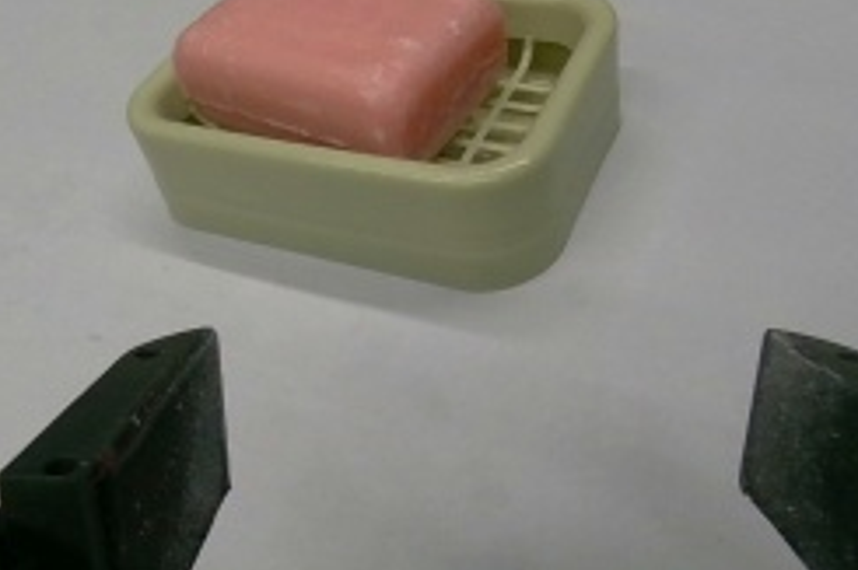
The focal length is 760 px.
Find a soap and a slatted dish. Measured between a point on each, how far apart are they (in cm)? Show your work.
Soap: pixel (341, 50), depth ≈ 18.1 cm
Slatted dish: pixel (418, 222), depth ≈ 17.7 cm
Difference in the image plane ≈ 4.6 cm
Depth difference = 18.1 − 17.7 = 0.4 cm
Straight-line distance = √(difference in the image plane² + depth difference²) = √(4.6² + 0.4²) = 4.6 cm
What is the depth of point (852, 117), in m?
0.202
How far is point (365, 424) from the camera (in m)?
0.170
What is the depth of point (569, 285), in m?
0.184
